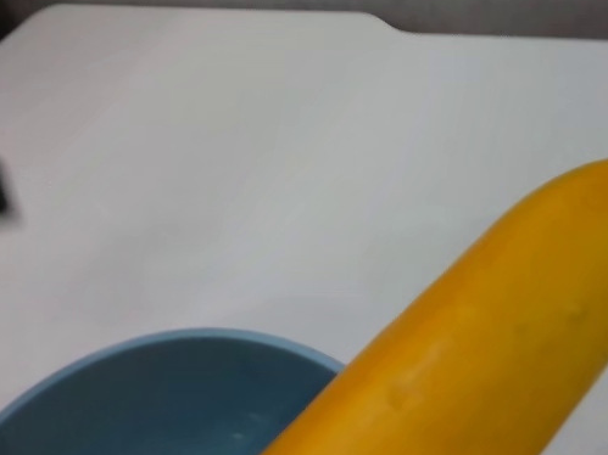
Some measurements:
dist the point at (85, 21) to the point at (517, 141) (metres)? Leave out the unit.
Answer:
0.484
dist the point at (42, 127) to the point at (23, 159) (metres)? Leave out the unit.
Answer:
0.042
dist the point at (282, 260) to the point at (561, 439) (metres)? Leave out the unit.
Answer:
0.176
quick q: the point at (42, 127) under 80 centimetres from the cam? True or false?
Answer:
true
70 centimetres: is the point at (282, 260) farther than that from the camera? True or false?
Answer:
false
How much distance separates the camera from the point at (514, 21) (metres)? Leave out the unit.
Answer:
0.525
